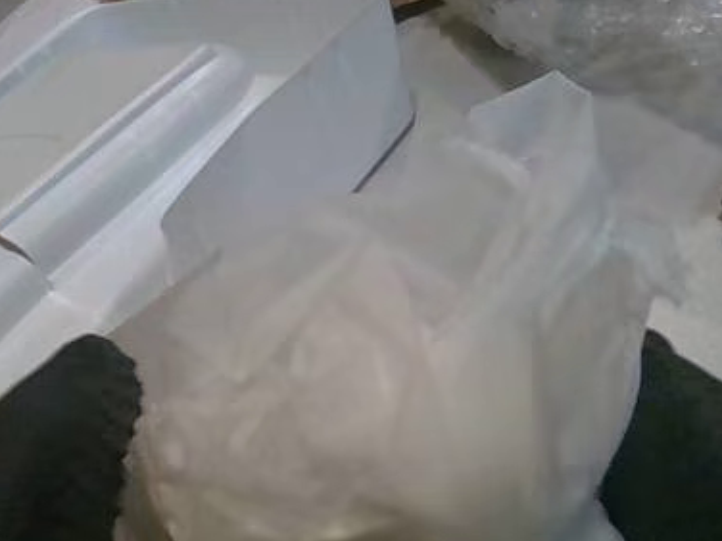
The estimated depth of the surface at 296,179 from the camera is 14.8 cm.
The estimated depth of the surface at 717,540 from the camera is 6.9 cm.
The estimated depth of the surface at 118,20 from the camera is 21.4 cm.
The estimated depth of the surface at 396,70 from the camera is 16.7 cm.
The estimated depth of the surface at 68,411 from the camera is 7.8 cm.
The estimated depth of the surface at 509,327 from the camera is 7.8 cm.
